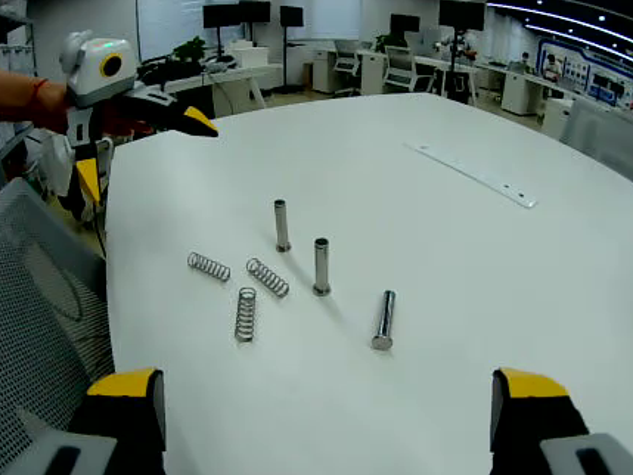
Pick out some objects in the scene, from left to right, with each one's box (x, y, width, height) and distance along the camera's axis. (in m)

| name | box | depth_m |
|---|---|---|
| white desk | [162, 63, 120, 45] | 2.056 |
| metal spring | [187, 252, 43, 30] | 0.307 |
| black monitor | [202, 4, 40, 24] | 3.385 |
| metal spring | [235, 288, 22, 54] | 0.267 |
| black monitor | [239, 0, 32, 24] | 3.647 |
| metal spring | [246, 258, 43, 40] | 0.295 |
| silver metal pin | [274, 199, 17, 53] | 0.334 |
| black monitor | [280, 6, 24, 22] | 4.027 |
| silver metal pin | [313, 238, 18, 59] | 0.283 |
| silver metal pin | [370, 291, 25, 60] | 0.232 |
| gray mesh chair | [384, 46, 50, 45] | 3.371 |
| black monitor | [390, 13, 31, 21] | 4.713 |
| white metal strip | [406, 143, 131, 65] | 0.455 |
| black monitor | [438, 0, 47, 31] | 2.708 |

